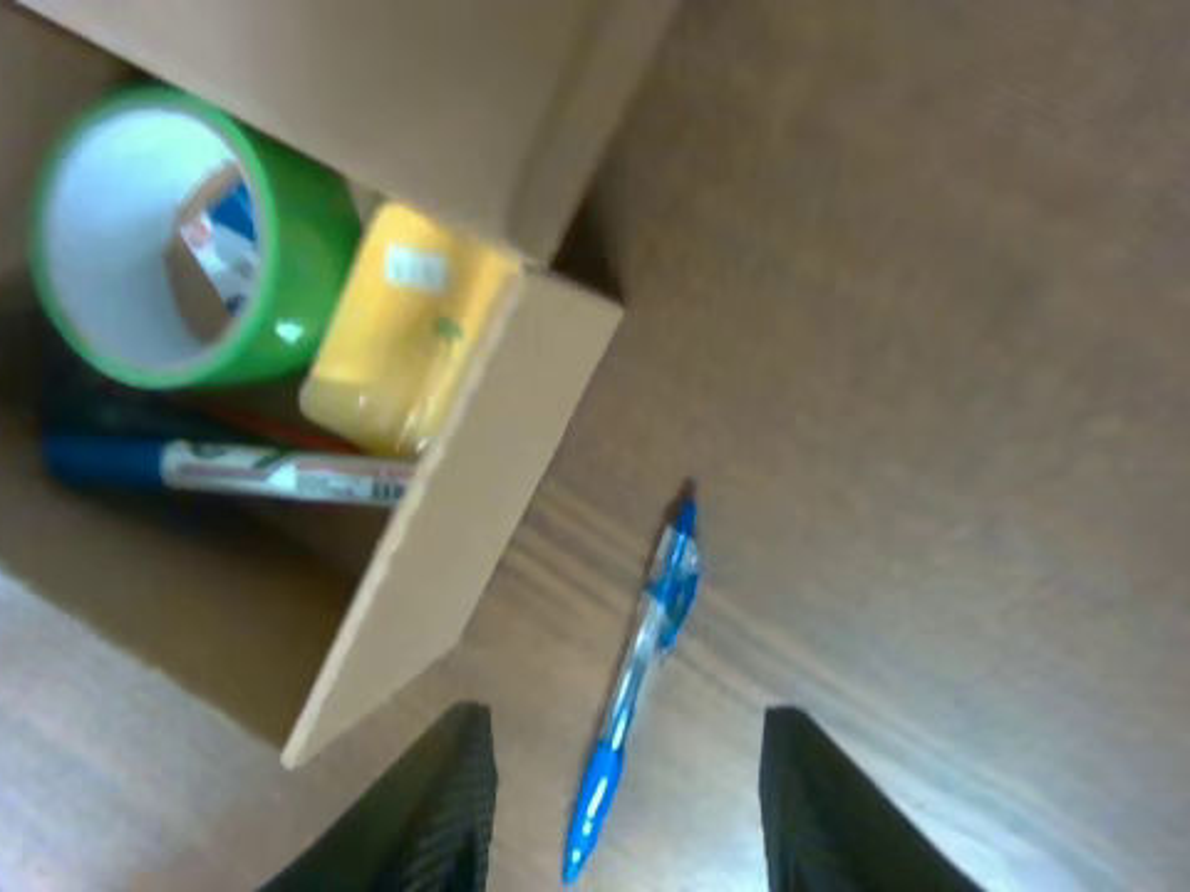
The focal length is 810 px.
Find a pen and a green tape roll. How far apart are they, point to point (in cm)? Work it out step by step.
Pen: at (673, 573), depth ≈ 26.7 cm
Green tape roll: at (149, 144), depth ≈ 25.9 cm
Difference in the image plane ≈ 22.0 cm
Depth difference = 26.7 − 25.9 = 0.8 cm
Total distance = √(difference in the image plane² + depth difference²) = √(22.0² + 0.8²) = 22.0 cm
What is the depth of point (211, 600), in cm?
24.0
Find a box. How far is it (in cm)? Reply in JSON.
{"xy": [293, 608], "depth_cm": 25.7}
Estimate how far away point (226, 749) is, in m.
0.317
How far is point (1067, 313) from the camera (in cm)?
24.2
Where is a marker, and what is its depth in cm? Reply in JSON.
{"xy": [122, 462], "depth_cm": 25.7}
